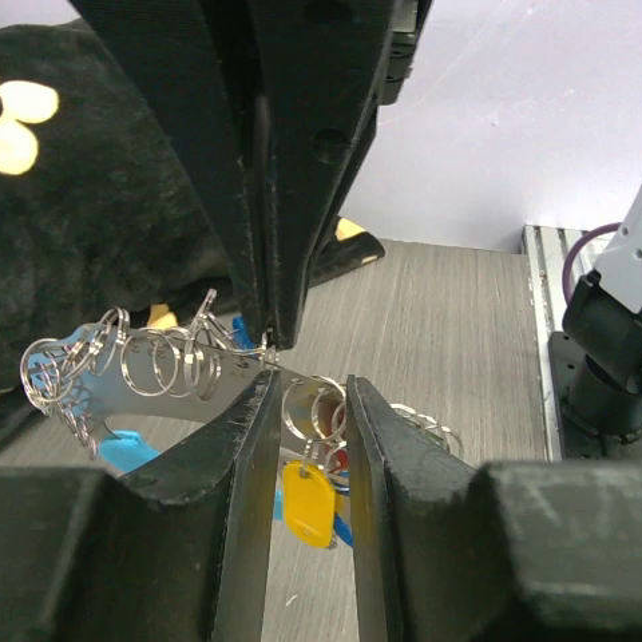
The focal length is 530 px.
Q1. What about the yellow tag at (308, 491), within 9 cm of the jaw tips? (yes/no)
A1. Yes

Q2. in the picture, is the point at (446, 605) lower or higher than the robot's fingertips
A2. Lower

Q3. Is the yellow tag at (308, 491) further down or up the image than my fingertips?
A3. Down

